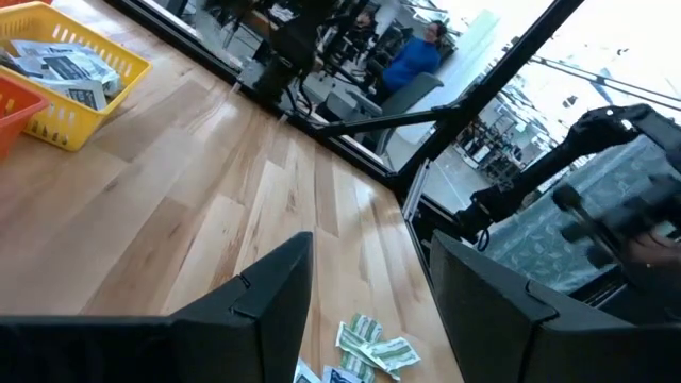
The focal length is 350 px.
How big a vertical shift, in the gripper's own frame, aims the gripper at the red basket located at (x=22, y=102) in cm? Return JSON. Count up as positive.
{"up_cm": 3.3}
Which way should I jog the tool to line it up with the red basket located at (x=22, y=102), left or right? Return JSON.
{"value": "left"}
How far forward, along the gripper's axis, is the red basket located at (x=22, y=102) from the tips of the jaws in cm? Return JSON.
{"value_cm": 16.2}
For alignment with the yellow basket located at (x=67, y=122), is a left correction of the hand required? Return JSON.
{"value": true}
I need the approach-axis distance from the fingertips to the yellow basket located at (x=67, y=122). Use cm. Return JSON.
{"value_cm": 19.3}
